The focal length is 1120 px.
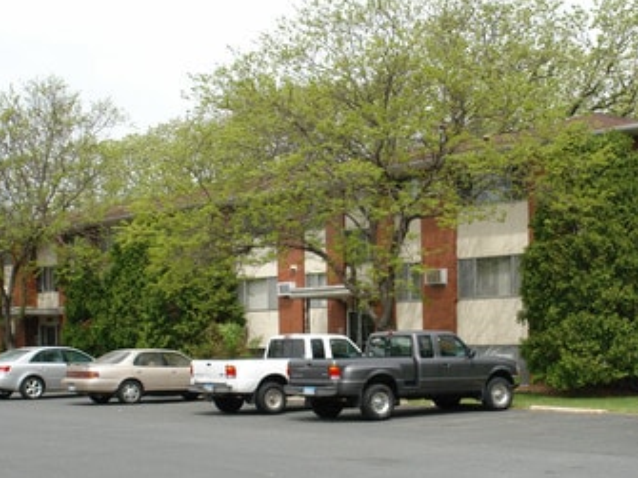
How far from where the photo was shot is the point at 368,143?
1143 inches

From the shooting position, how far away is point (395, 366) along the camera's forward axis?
2243cm

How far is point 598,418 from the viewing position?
73.6 feet

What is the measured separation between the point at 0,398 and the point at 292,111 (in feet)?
42.4

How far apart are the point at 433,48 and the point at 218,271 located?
10413 millimetres

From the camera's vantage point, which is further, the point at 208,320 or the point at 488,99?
the point at 208,320

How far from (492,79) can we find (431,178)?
3041 millimetres

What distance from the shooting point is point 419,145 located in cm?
2984

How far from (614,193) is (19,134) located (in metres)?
24.9

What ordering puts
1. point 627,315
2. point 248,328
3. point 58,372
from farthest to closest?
point 248,328 → point 58,372 → point 627,315

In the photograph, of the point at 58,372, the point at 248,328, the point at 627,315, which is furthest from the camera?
the point at 248,328

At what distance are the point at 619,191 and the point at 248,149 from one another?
9825 millimetres

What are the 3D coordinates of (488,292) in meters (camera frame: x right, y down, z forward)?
(4.98, 1.57, 32.57)

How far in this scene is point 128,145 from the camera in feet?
163

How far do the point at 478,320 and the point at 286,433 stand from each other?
14.0 metres

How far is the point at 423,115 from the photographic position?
1126 inches

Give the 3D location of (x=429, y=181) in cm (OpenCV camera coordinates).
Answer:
(293, -152, 2955)

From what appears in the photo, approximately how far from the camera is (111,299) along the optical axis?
151 feet

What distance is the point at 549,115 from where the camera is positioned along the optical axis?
28742 mm

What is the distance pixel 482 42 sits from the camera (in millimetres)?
30985

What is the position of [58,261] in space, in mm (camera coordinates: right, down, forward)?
(-11479, 1021, 50583)

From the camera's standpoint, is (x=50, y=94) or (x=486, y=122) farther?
(x=50, y=94)

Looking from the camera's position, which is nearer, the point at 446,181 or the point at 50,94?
the point at 446,181
